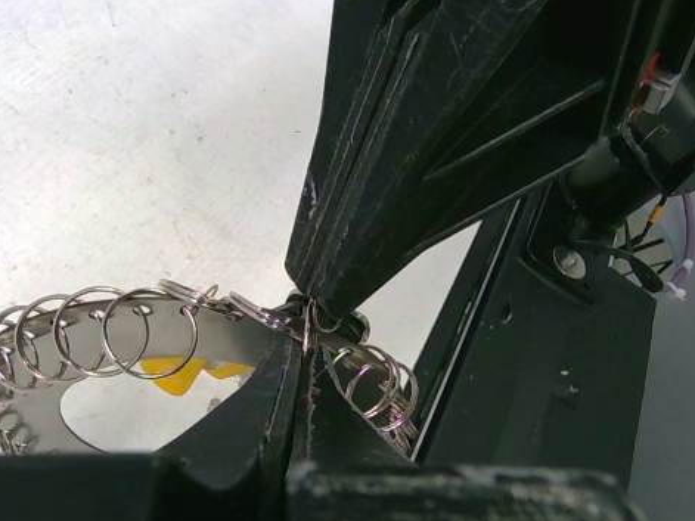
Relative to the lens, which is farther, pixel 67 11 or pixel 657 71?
pixel 67 11

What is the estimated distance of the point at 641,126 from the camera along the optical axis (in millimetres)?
409

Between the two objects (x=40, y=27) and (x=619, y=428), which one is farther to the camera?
(x=619, y=428)

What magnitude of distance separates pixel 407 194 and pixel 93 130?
0.285 m

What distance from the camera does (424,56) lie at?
0.109 m

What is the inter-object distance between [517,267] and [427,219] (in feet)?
1.054

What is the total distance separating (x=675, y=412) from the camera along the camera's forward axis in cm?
42.7

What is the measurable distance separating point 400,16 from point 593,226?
0.411 metres

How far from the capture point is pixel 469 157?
0.404 ft

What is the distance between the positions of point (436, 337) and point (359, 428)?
0.296 metres

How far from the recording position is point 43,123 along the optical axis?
0.333 meters

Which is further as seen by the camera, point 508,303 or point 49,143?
point 508,303

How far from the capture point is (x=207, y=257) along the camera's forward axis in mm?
333

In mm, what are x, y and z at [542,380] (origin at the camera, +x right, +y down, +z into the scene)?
(130, 80, 390)

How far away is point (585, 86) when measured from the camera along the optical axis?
0.129m

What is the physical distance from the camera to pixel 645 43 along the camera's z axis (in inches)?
4.83

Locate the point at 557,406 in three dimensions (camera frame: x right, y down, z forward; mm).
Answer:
(138, 96, 383)
